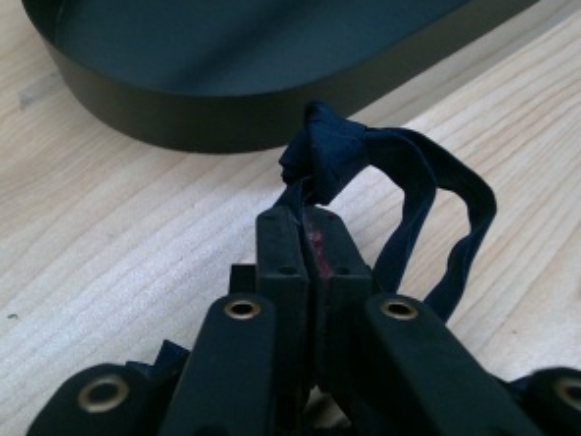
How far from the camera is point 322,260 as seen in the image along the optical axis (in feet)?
0.28

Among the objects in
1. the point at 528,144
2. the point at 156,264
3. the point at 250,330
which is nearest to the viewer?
the point at 250,330

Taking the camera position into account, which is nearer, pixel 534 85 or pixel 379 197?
pixel 379 197

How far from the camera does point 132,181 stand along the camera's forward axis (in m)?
0.14

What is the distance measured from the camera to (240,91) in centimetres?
16.5

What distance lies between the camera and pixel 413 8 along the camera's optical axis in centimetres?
19.1

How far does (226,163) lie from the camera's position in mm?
151

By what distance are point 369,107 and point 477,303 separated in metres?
0.08

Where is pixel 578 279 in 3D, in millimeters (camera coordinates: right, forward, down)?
(88, 139, 19)

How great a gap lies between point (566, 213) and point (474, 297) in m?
0.05

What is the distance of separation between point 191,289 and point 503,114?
5.23 inches

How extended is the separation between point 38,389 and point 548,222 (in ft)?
0.55

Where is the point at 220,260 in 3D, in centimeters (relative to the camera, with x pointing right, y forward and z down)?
(-2.2, 13.4, 1.3)

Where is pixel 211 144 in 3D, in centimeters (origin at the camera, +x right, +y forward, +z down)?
(-2.8, 14.6, -2.6)

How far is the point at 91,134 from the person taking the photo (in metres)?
0.15

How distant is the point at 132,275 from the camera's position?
0.424 feet

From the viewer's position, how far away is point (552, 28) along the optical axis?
19.3cm

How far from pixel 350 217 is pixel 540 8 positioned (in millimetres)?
142

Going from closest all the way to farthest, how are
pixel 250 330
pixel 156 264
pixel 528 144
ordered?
pixel 250 330
pixel 156 264
pixel 528 144

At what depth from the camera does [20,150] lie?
14.7 centimetres

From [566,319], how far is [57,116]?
0.609 feet

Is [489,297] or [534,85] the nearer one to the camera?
[489,297]

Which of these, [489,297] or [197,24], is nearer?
[489,297]
